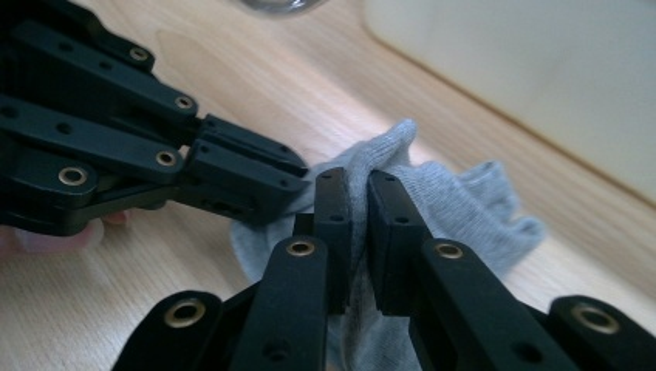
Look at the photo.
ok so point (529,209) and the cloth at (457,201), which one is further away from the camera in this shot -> point (529,209)
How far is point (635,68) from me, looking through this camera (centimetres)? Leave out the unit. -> 11.3
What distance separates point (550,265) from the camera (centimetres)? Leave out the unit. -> 13.3
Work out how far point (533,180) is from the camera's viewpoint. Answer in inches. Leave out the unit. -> 6.0
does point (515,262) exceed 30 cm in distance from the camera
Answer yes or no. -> No.
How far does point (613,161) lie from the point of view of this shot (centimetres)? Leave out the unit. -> 14.1
